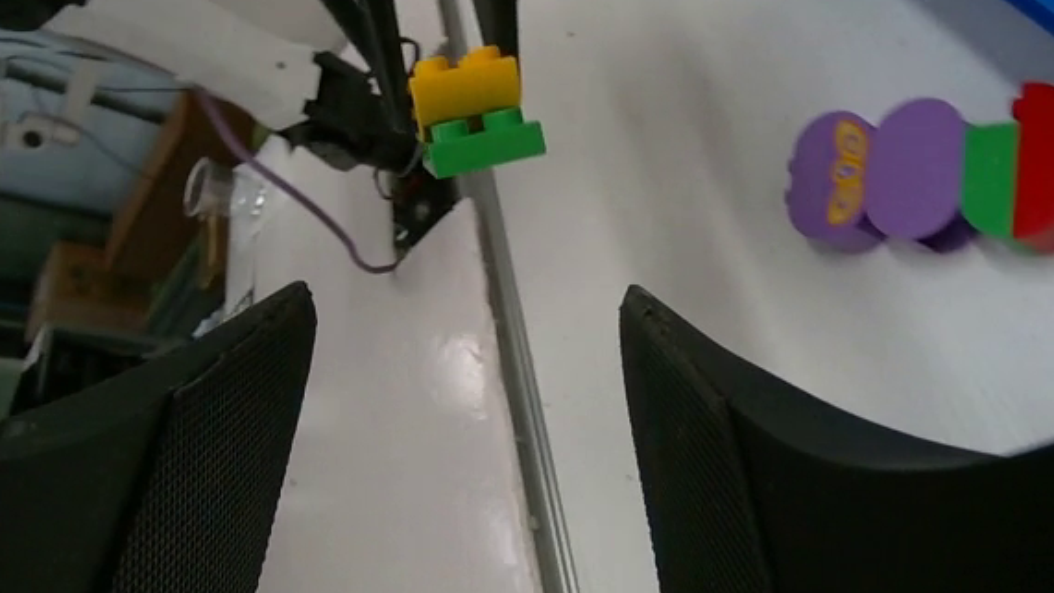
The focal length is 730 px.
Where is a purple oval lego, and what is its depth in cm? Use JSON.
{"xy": [831, 157], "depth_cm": 33.9}
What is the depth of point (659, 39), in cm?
50.0
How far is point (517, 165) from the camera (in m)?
0.598
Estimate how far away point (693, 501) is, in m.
0.094
